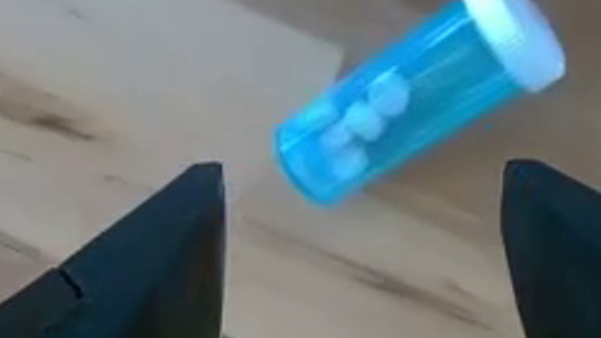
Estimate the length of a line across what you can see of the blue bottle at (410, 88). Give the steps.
Actual span ≈ 2.4 cm
Edge pixels: (383, 48), (445, 140)
Span in the image = sqrt((445 - 383)^2 + (140 - 48)^2) = 111 px
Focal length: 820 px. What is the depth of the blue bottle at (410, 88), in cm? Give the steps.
Distance from the camera = focal length * actual span / span in the image = 820 * 2.4 / 111 = 17.7 cm
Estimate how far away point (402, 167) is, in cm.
19.6
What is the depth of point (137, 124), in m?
0.214
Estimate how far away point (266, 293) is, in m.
0.215
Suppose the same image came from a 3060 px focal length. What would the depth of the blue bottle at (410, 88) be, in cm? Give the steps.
Distance from the camera = focal length * actual span / span in the image = 3060 * 2.4 / 111 = 66.2 cm
